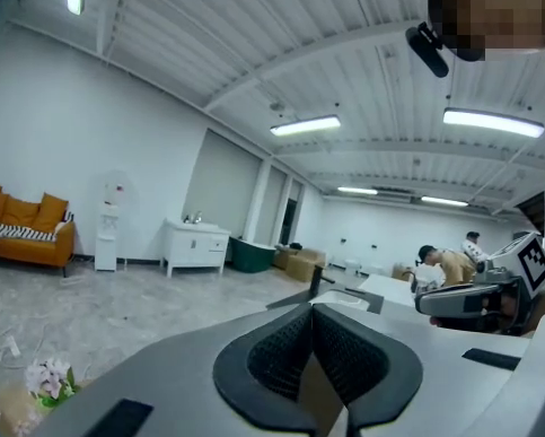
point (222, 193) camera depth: 362.8 cm.
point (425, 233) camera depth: 354.8 cm.
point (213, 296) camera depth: 217.4 cm.
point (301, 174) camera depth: 497.1 cm.
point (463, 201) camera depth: 261.2 cm.
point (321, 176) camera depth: 487.4 cm.
